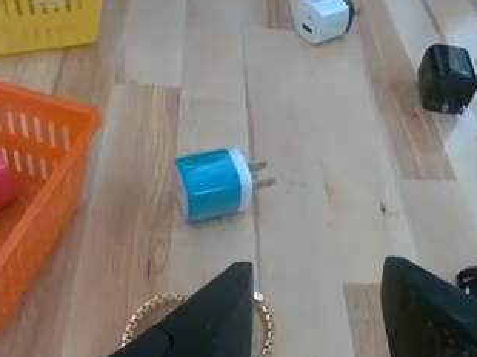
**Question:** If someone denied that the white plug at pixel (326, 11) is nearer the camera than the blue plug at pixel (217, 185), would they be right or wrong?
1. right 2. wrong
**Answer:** 1. right

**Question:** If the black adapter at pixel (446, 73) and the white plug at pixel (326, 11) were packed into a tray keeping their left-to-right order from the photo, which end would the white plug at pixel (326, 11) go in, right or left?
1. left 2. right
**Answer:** 1. left

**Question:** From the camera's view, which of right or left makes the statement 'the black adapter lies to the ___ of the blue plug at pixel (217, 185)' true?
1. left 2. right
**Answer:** 2. right

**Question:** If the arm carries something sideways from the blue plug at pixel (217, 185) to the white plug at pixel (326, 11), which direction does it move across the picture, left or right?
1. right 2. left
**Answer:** 1. right

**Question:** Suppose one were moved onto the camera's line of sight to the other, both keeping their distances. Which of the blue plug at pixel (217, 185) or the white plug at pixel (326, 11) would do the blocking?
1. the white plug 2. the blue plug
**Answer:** 2. the blue plug

